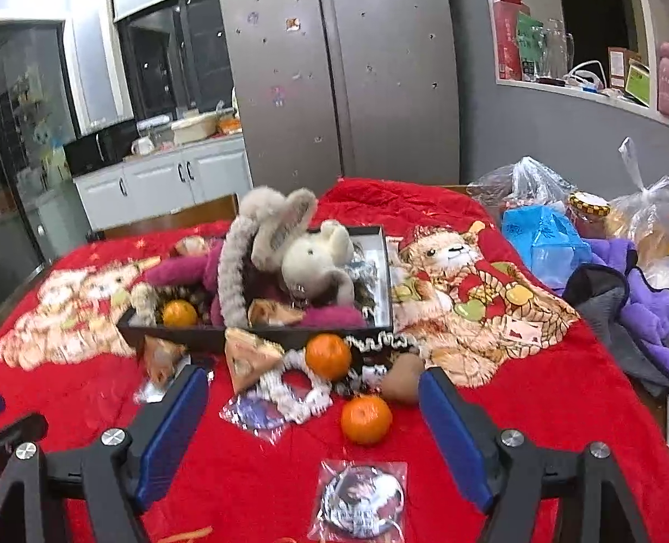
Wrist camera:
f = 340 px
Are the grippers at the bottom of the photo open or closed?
Both appear to be open.
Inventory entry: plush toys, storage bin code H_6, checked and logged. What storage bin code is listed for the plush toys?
H_6
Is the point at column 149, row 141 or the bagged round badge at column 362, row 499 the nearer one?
The bagged round badge at column 362, row 499 is nearer.
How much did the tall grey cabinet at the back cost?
The photo can't tell that.
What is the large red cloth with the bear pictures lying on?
It's on the table.
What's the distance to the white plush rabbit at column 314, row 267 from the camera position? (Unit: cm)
It's 32.5 centimetres away.
